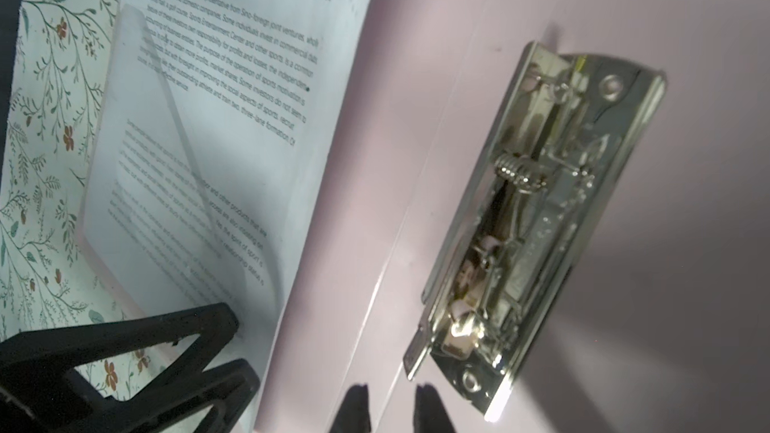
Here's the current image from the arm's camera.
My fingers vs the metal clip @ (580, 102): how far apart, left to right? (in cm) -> Roughly 4.9cm to the right.
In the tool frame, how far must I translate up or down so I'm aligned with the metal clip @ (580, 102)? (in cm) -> It's 6.2cm up in the gripper's frame.
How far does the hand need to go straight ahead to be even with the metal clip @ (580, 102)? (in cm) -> 3.3cm from the fingertips.
